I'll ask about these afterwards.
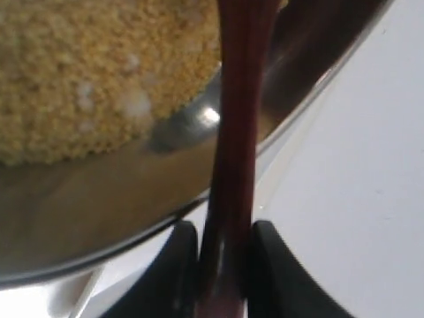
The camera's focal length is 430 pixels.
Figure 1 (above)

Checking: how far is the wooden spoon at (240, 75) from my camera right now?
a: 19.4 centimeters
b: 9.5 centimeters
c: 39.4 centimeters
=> b
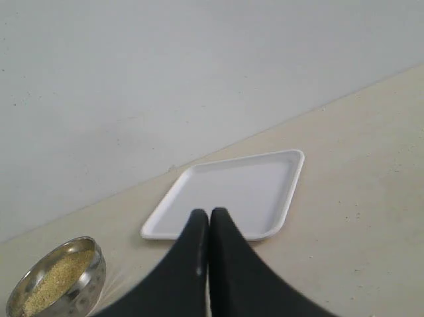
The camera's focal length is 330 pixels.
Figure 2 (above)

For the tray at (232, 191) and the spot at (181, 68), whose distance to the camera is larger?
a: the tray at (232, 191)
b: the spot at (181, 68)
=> b
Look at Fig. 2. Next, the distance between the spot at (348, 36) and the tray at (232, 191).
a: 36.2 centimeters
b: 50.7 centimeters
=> a
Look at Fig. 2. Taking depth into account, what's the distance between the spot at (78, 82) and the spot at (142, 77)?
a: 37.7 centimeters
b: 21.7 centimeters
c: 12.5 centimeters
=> c
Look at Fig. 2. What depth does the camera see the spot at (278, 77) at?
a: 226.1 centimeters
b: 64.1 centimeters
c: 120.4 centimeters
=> b
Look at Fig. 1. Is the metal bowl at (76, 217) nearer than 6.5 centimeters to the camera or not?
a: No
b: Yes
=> a
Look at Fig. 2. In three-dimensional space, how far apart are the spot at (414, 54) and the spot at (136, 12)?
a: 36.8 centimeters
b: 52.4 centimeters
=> b
